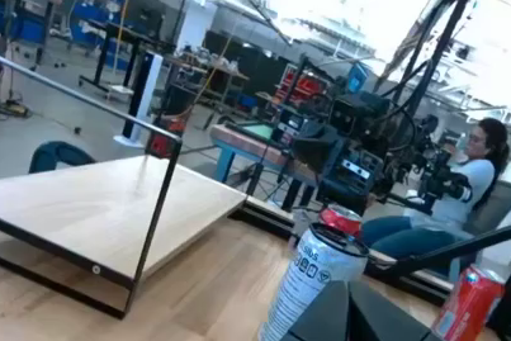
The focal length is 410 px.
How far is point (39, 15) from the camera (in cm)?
405.4
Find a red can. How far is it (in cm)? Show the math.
Location: (478, 289)
Opposite edges: (450, 295), (487, 317)
Span in pixels = √((487 − 450)² + (317 − 295)²) = 43 px
Physical span ≈ 6.0 cm
Distance = focal length × physical span ÷ span in pixels = 410 × 6.0 ÷ 43 = 57.2 cm
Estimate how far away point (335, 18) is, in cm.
390.5
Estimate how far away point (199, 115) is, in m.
4.21
